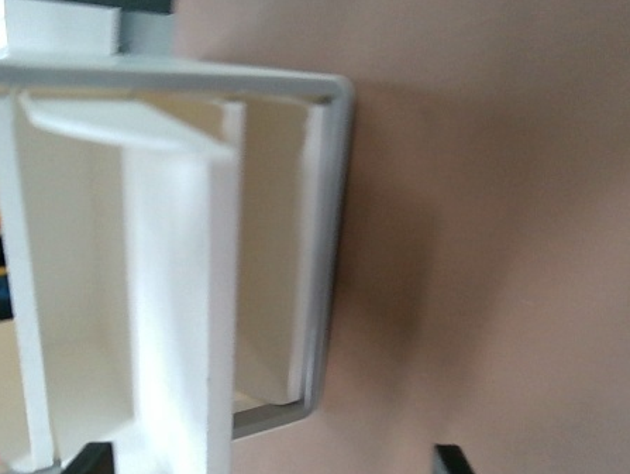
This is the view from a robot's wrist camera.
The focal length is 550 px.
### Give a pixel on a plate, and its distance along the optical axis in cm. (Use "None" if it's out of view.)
None

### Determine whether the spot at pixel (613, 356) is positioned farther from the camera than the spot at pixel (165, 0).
No.

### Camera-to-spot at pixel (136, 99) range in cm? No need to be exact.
About 33 centimetres.

